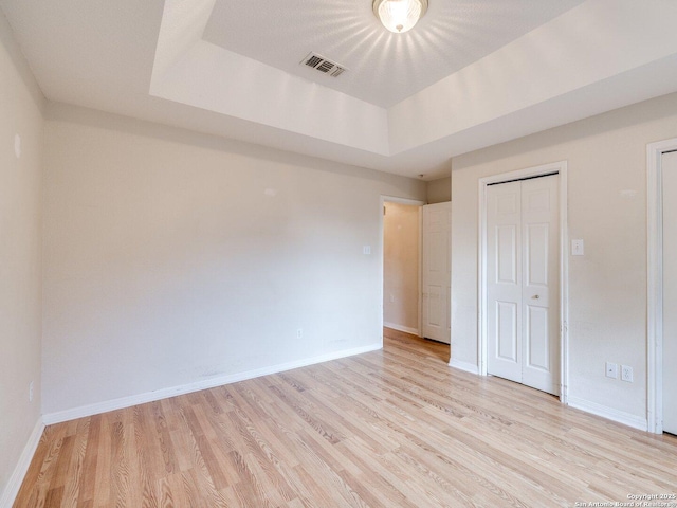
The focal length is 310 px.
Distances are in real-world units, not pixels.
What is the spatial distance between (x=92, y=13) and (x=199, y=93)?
90 centimetres

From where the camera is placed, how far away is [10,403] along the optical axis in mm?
1682

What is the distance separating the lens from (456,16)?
83.1 inches

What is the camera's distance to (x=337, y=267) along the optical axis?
396 centimetres

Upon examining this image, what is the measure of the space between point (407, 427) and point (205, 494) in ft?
4.58

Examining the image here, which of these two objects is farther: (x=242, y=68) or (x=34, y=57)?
(x=242, y=68)

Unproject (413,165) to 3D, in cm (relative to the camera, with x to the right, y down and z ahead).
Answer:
(96, -114, 403)

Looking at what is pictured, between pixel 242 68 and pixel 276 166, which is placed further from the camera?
pixel 276 166

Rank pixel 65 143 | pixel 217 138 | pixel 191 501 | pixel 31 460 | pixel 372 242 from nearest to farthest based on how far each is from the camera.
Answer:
1. pixel 191 501
2. pixel 31 460
3. pixel 65 143
4. pixel 217 138
5. pixel 372 242

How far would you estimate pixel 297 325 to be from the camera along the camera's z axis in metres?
3.63

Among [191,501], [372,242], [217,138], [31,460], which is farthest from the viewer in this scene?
[372,242]

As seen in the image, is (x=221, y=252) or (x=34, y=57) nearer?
(x=34, y=57)

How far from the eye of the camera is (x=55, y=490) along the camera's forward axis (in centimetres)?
172

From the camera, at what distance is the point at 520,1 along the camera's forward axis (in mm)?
1962

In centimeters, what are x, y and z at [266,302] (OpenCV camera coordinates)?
(-79, 52, 340)

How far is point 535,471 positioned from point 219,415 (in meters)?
2.23

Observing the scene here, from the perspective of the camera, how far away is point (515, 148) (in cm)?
310

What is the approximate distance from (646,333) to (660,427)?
0.66 metres

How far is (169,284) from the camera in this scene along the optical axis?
2.85m

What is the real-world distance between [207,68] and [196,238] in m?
1.45

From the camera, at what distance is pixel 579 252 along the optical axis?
2648 millimetres

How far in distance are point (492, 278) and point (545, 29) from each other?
2168 mm

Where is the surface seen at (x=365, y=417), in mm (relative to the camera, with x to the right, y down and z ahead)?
(214, 1297, 2484)
